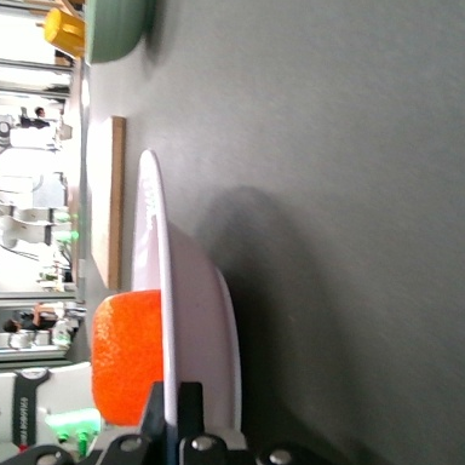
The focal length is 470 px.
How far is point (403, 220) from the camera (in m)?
0.12
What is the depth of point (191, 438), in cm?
12.4
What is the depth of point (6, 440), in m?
0.74
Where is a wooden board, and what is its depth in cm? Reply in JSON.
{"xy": [104, 216], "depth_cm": 70.7}
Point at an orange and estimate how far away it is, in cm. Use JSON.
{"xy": [128, 319], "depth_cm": 19.5}
